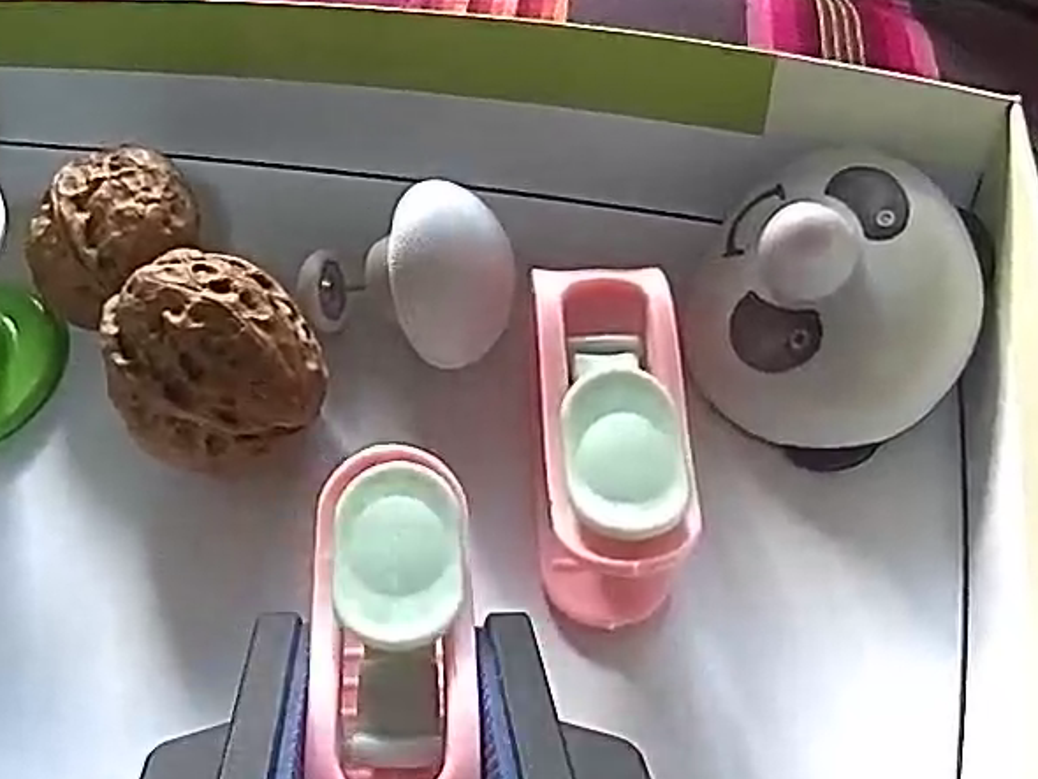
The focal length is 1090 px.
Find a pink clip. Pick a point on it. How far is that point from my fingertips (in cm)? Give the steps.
Where the fingertips would meet: pixel (388, 675), depth ≈ 12.9 cm
Pink clip: pixel (609, 574), depth ≈ 11.6 cm
Ahead = object depth - fingertip depth = 11.6 - 12.9 = -1.3 cm
Right of the fingertips ≈ 2.4 cm
Down from the fingertips ≈ -1.5 cm
Total distance = √(ahead² + right² + down²) = √((-1.3)² + 2.4² + (-1.5)²) = 3.1 cm
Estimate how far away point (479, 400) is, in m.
0.153
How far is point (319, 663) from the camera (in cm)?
10.9
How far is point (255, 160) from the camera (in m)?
0.184
